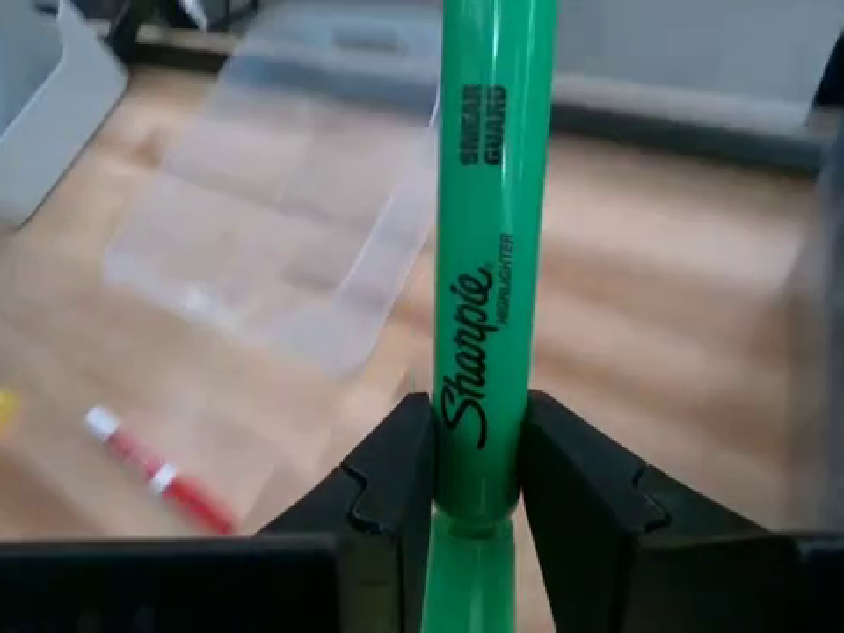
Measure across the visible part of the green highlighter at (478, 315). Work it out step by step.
Real size ≈ 1.5 cm
Opposite edges: (436, 314), (531, 318)
Size in pixels = sqrt((531 - 436)^2 + (318 - 314)^2) = 95 px
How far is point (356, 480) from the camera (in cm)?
7.0
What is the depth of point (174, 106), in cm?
48.2
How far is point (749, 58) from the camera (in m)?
0.316
